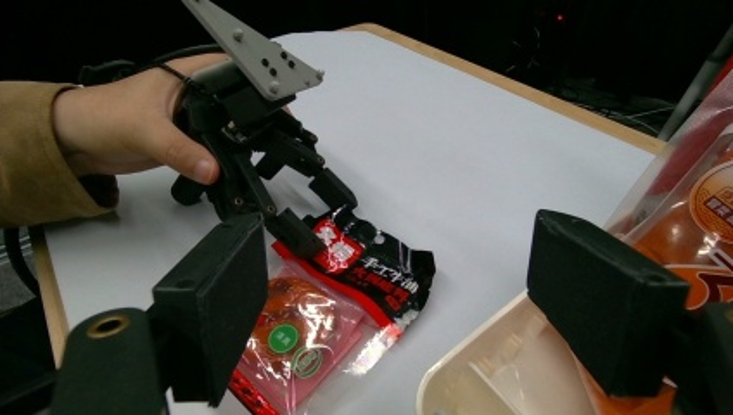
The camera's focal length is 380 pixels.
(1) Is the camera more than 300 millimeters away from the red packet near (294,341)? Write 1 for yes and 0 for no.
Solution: 0
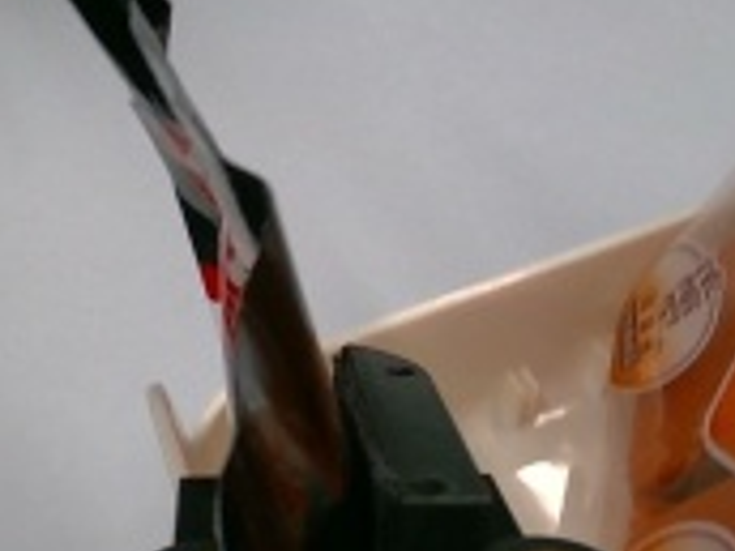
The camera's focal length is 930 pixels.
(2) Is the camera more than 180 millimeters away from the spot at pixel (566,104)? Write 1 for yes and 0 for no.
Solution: 1
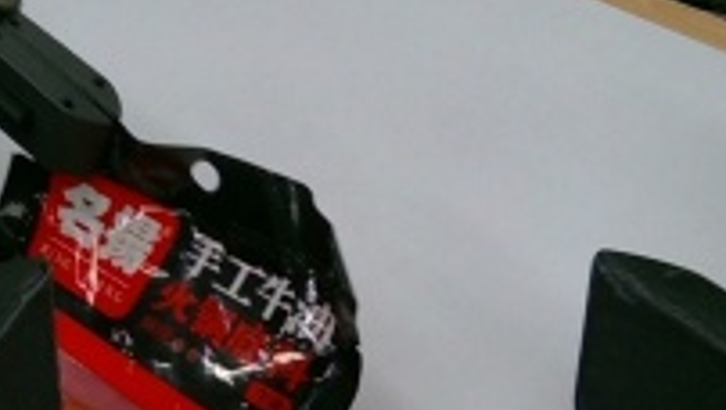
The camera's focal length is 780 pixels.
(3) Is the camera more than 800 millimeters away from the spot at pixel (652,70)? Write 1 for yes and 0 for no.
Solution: 0
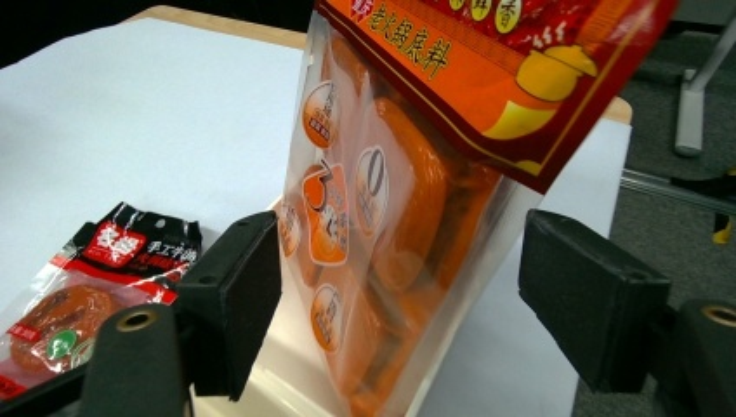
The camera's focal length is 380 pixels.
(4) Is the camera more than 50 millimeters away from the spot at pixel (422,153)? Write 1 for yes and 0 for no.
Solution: 1
